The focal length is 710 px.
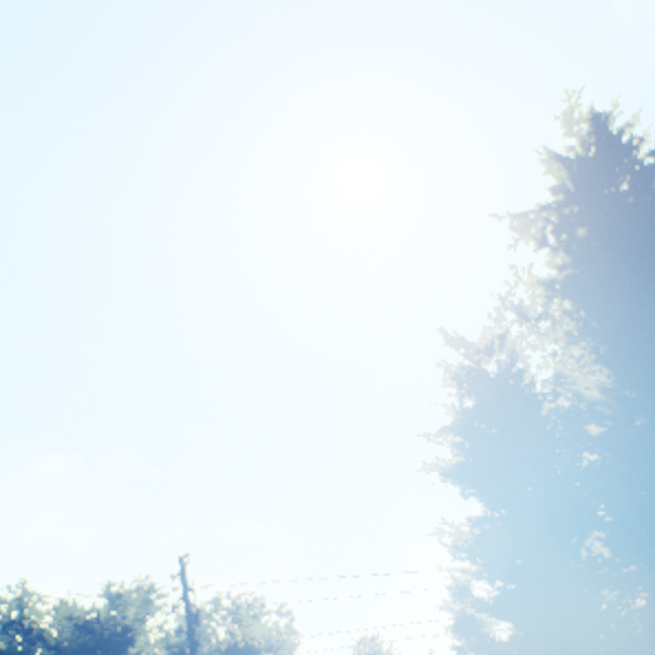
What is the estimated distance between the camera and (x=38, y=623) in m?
66.7

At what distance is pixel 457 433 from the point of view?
13.9 meters

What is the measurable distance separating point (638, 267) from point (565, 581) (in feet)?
18.2

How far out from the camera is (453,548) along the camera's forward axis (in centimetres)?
1297

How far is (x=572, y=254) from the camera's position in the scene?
1137cm

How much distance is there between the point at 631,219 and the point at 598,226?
0.84 metres

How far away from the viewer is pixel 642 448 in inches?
371

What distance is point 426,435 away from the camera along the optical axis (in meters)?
14.6

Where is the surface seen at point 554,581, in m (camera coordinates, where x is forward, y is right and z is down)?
(12.06, 4.22, 4.69)

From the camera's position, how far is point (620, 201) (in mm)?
11275

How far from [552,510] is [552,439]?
1804 mm

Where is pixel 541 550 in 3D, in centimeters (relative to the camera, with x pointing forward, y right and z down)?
(1193, 389, 403)

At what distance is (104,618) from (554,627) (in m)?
68.8

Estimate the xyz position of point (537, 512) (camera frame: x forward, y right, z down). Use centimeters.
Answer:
(1231, 389, 342)

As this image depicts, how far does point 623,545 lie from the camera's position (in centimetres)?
840

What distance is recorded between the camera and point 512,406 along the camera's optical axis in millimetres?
13447
